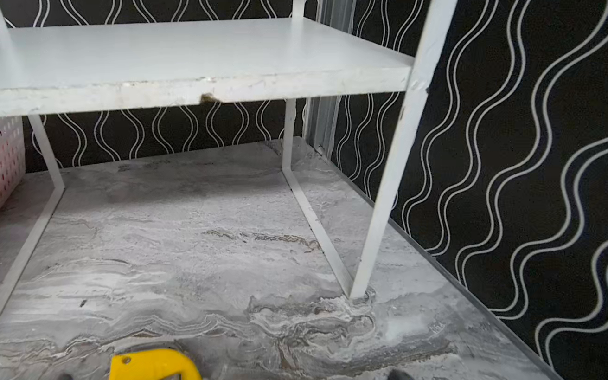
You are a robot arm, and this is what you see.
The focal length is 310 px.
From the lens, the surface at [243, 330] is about 22 cm away.
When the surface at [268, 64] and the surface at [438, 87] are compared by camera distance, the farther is the surface at [438, 87].
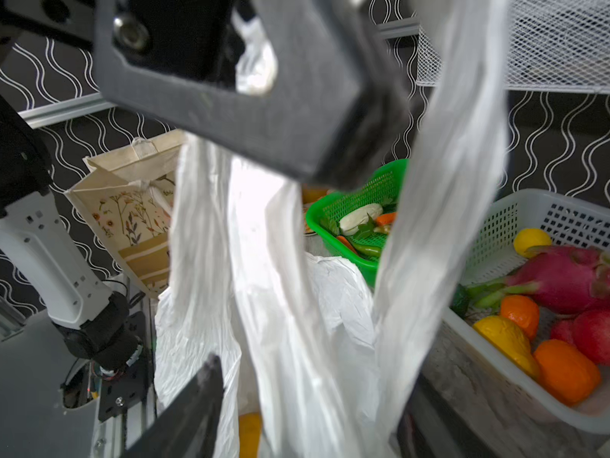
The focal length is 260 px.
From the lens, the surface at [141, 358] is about 48 cm away.
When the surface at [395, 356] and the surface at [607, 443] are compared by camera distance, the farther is the surface at [607, 443].
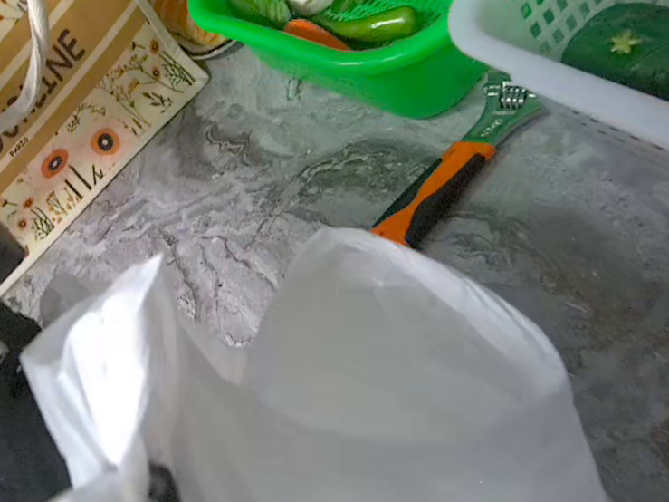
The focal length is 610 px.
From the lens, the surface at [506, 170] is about 43 cm away.
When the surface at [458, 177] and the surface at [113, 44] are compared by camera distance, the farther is the surface at [113, 44].
